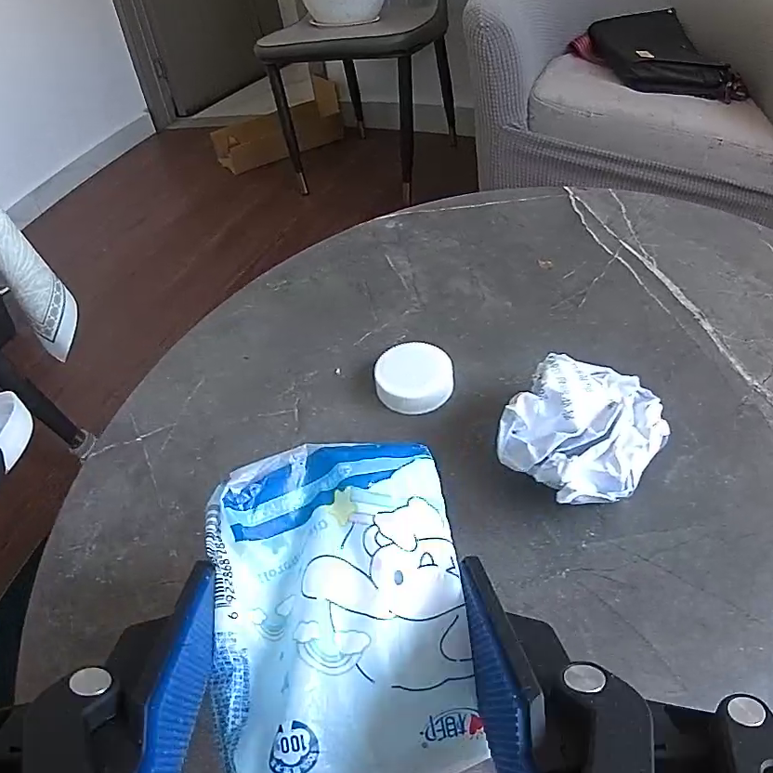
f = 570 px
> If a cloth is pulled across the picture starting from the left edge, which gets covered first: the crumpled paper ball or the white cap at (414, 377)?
the white cap
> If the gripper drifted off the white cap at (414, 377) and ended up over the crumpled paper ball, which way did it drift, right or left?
right
